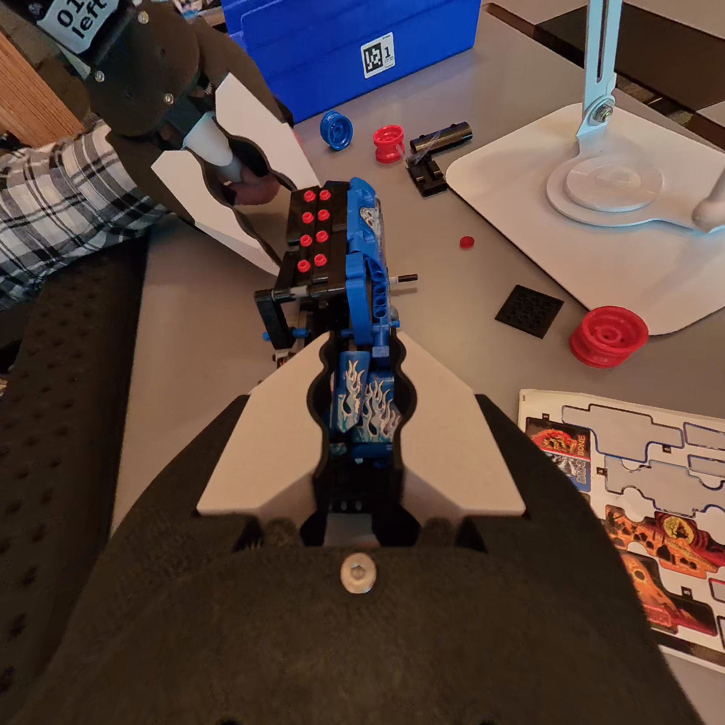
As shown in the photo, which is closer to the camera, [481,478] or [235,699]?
[235,699]

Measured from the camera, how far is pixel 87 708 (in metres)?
0.037

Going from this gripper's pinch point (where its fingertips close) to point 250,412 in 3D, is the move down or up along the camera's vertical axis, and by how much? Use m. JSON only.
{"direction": "down", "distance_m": 0.029}

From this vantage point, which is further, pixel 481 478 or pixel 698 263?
pixel 698 263

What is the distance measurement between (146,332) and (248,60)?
21.7 centimetres

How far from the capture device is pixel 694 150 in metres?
0.236

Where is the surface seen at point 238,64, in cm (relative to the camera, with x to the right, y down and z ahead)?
(-7.0, -16.8, 17.1)

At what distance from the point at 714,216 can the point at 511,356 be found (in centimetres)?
14.9

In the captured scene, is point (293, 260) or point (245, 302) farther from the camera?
point (245, 302)

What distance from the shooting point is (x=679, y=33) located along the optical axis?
1.043ft

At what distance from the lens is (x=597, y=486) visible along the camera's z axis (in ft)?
0.505

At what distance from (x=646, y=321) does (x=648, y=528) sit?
0.118 m

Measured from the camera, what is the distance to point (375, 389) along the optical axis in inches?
5.48

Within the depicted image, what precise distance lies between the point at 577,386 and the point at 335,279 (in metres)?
0.154

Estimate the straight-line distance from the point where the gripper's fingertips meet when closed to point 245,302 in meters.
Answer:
0.157

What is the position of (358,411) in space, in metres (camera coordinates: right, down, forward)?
(-0.002, 0.021, 0.131)

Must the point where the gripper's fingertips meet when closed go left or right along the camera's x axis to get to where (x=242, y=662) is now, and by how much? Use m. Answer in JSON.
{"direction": "left", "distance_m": 0.016}

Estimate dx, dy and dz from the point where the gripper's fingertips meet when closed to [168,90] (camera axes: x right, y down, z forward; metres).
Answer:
(-0.111, -0.140, 0.020)

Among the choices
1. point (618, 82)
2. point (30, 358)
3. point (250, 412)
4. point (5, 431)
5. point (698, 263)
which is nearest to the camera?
point (250, 412)

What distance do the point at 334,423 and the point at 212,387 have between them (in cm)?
14.1

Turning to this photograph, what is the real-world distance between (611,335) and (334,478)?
0.178m

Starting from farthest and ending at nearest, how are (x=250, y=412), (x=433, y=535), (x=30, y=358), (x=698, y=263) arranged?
(x=30, y=358) → (x=698, y=263) → (x=250, y=412) → (x=433, y=535)

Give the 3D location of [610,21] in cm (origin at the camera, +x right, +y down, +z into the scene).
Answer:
(16.7, -23.0, 20.5)

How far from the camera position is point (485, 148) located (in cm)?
29.0

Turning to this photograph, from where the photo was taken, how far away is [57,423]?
215 millimetres

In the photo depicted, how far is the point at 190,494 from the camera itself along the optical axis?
65 millimetres

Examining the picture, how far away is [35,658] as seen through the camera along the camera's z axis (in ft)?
0.495
